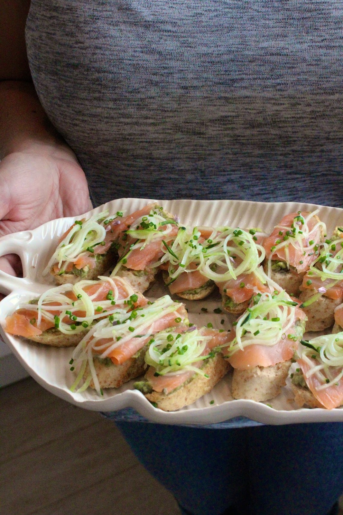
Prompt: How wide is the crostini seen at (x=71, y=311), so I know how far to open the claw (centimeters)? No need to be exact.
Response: I'd say 5 cm.

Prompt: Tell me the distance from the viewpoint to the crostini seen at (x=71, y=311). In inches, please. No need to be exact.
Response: Roughly 22 in.

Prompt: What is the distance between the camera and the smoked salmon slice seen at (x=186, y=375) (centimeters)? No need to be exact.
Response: Maybe 50 cm.

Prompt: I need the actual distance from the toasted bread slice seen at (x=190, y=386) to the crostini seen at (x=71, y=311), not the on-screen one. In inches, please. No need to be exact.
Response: It's about 5 in.

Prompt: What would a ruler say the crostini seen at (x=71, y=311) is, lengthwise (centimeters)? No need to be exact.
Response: I'd guess 11 cm.

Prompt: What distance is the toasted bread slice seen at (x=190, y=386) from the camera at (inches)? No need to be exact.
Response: 20 in, roughly.

